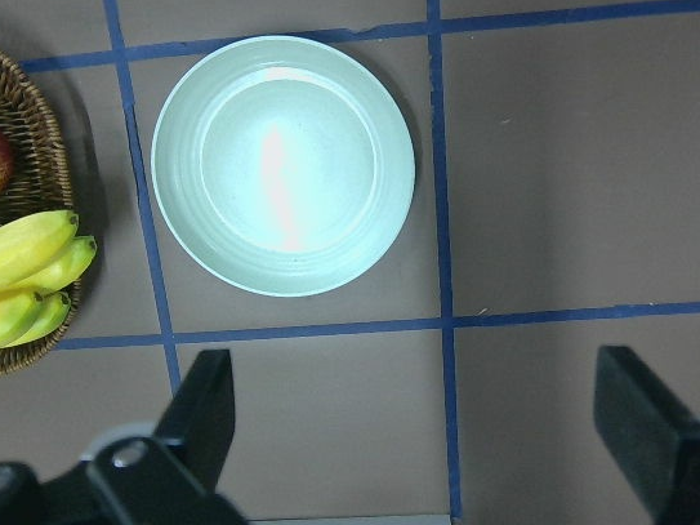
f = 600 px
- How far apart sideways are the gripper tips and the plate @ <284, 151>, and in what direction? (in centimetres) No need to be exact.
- 8cm left
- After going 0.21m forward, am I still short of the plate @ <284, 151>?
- yes
